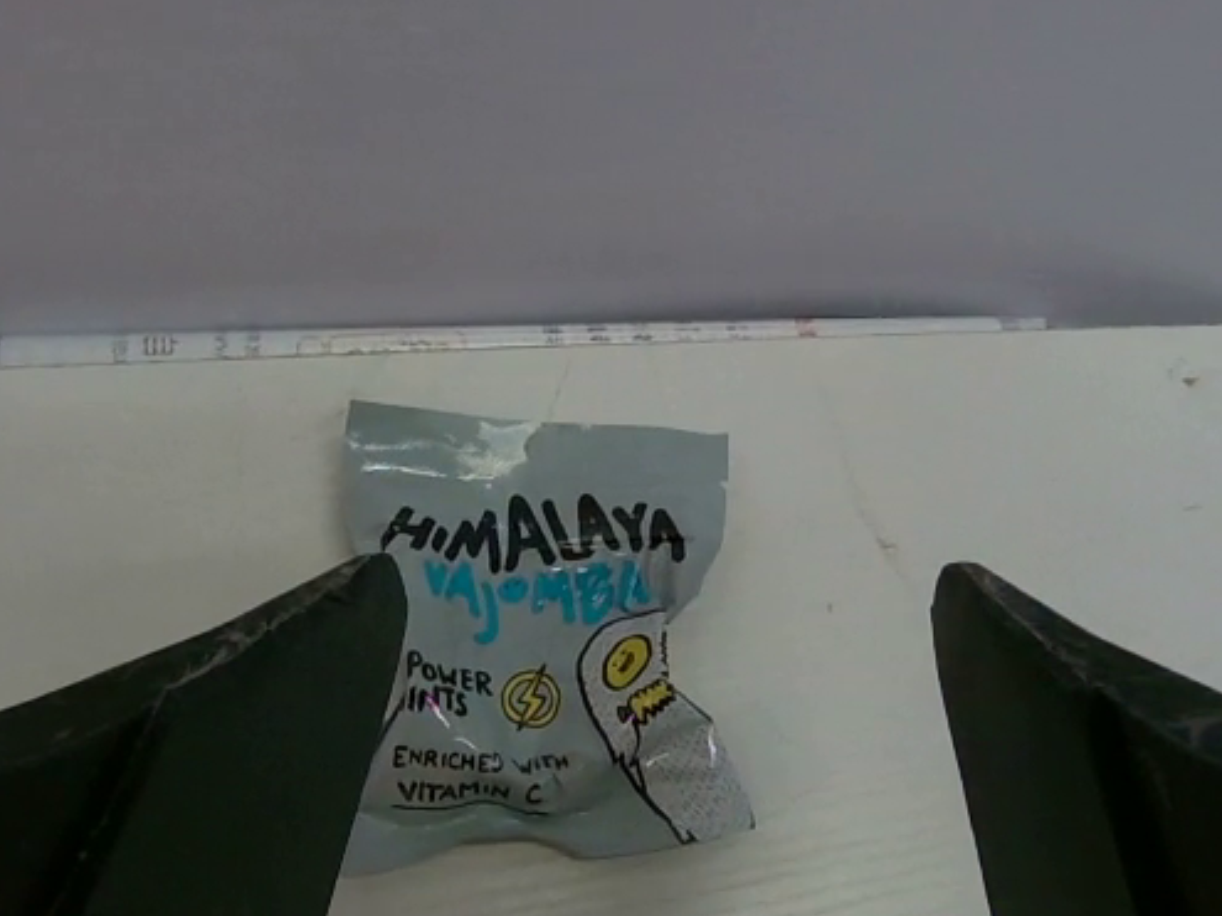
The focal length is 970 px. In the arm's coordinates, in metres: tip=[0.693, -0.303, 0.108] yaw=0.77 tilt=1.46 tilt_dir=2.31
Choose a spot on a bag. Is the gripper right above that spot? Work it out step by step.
Bag: pixel (549, 544)
Where the gripper would land: (591, 711)
Gap right in the image: about -0.013 m
Gap up in the image: about 0.036 m
Image right, in the arm's axes = (cos(yaw), sin(yaw)) = (cos(0.77), sin(0.77)) = (0.718, 0.696)
Image up, in the arm's axes = (-sin(yaw), cos(yaw)) = (-0.696, 0.718)
Move = gap right * image right + gap up * image up = -0.013 * (0.718, 0.696) + 0.036 * (-0.696, 0.718) = (-0.034, 0.017) m
Target = tip + move = (0.693, -0.303) + (-0.034, 0.017) = (0.659, -0.286) m
Length of the move = sqrt((-0.034)^2 + 0.017^2) = 0.038 m
Lined up (within 0.02 m)? 0.038 >= 0.02, so no
